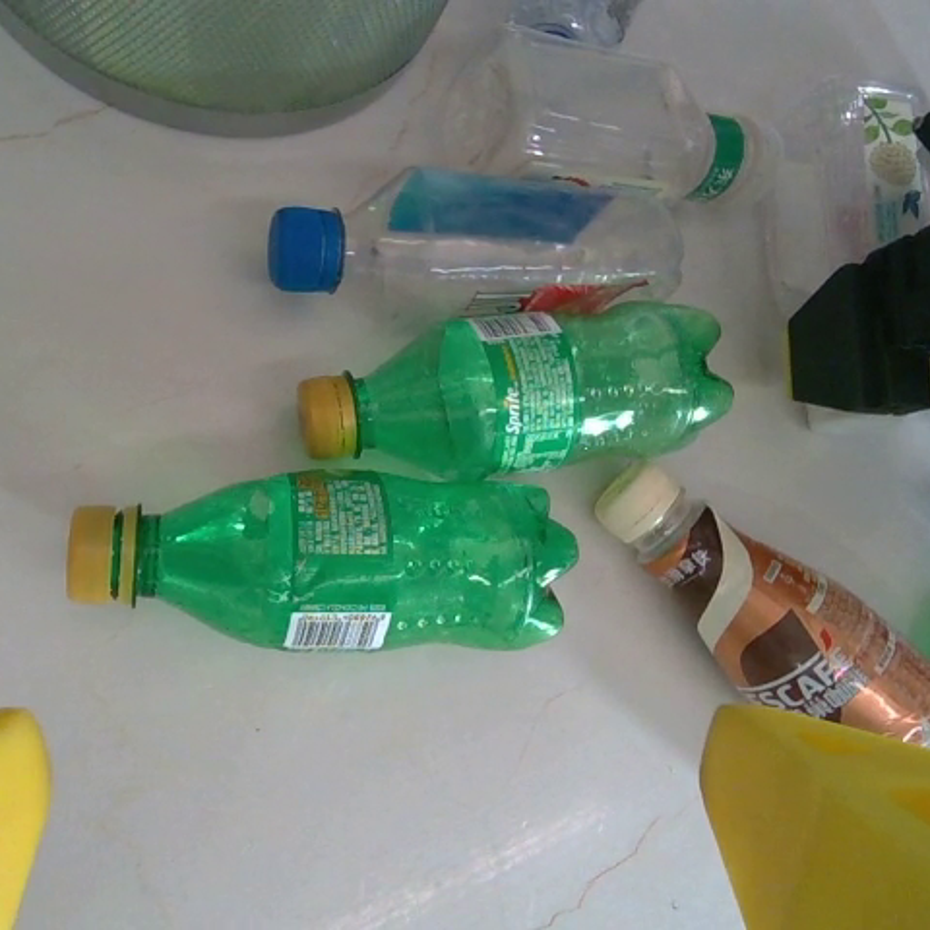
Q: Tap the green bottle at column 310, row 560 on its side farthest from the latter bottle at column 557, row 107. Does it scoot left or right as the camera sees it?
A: right
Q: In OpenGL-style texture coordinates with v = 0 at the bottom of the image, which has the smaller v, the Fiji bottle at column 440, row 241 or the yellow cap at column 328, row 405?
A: the yellow cap
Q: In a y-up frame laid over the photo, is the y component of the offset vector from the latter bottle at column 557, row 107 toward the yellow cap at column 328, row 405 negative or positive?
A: negative
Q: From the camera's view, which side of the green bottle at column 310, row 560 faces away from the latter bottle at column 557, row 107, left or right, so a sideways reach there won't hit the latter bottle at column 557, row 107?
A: left
